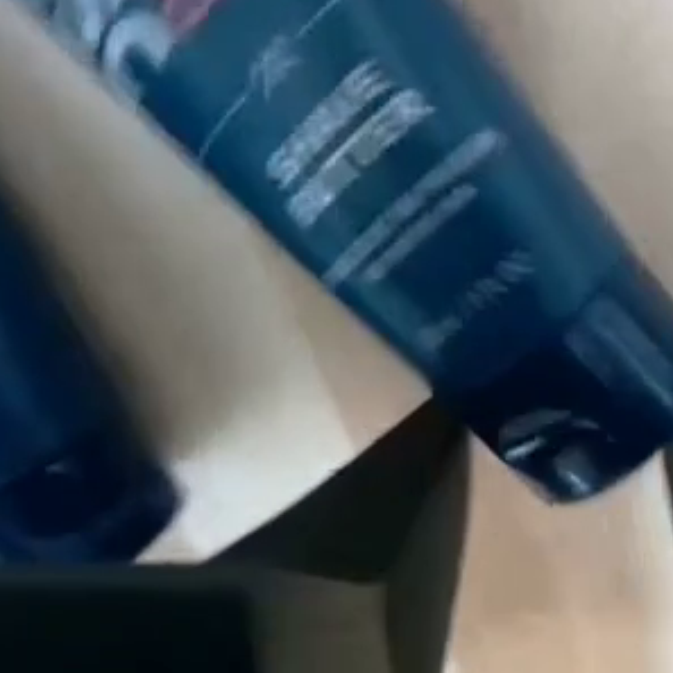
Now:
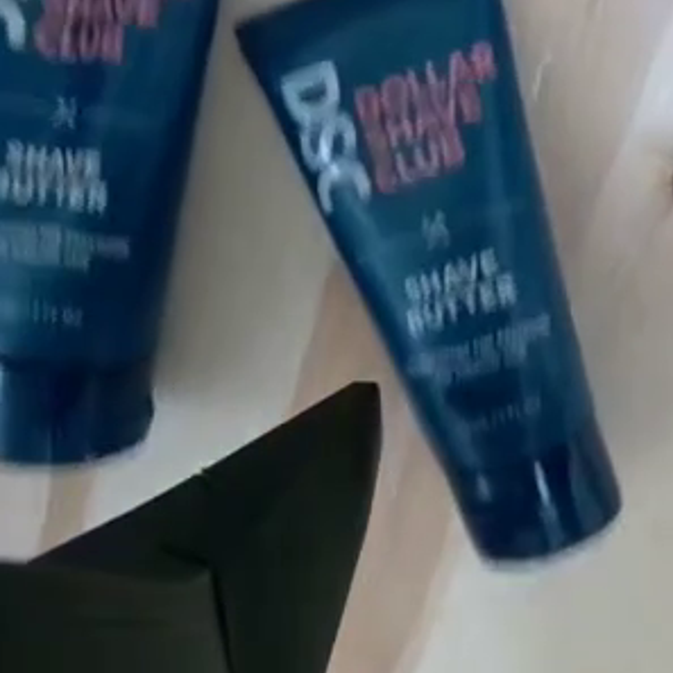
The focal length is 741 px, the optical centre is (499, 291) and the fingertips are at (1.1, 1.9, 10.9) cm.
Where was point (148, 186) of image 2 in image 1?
out of view
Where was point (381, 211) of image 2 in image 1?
[197, 71]
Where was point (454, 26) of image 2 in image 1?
out of view
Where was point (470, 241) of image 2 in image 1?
[332, 59]
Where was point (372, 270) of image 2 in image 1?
[225, 165]
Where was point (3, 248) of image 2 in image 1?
out of view
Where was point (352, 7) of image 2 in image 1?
out of view
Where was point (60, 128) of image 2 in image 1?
out of view
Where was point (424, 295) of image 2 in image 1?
[302, 169]
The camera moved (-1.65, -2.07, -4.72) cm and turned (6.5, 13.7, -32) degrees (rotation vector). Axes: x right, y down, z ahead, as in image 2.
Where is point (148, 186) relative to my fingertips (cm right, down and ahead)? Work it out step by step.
Same point in image 1: out of view, so can't triangulate
Depth by eye ≈ 11.9 cm
Right of the camera = (x - centre x) × depth / focal length = (148 - 499) × 11.9 / 741 = -5.6 cm
Down from the camera = (y - centre y) × depth / focal length = (186 - 291) × 11.9 / 741 = -1.7 cm
Offset = (right, down, depth) - fingertips = (-5.6, -1.7, 11.9) - (1.1, 1.9, 10.9) = (-6.7, -3.6, 1.0) cm
Between the fingers? no
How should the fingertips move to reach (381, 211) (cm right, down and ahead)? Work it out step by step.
Same point in image 1: (197, 71)
Lens distortion: small
With the camera's turn undone = (197, 71) rotated by (-6.5, -13.7, 32) degrees = (153, -47)
Parallax in y = -47 - 211 = -258 px
Pixels from centre = -47 - 291 = -338 px
Depth = (focal length × move down - pixels from centre × move ahead) / parallax = (741 × (-2.07) - (-338) × (-4.72)) / (-258) = (-1533.87 - 1595.36) / (-258) = -3129.23 / (-258) = 12.1 cm
Right of the camera = (x - centre x) × depth / focal length = (381 - 499) × 12.1 / 741 = -1.9 cm
Down from the camera = (y - centre y) × depth / focal length = (211 - 291) × 12.1 / 741 = -1.3 cm
Offset = (right, down, depth) - fingertips = (-1.9, -1.3, 12.1) - (1.1, 1.9, 10.9) = (-3.0, -3.2, 1.2) cm
Between the fingers? no
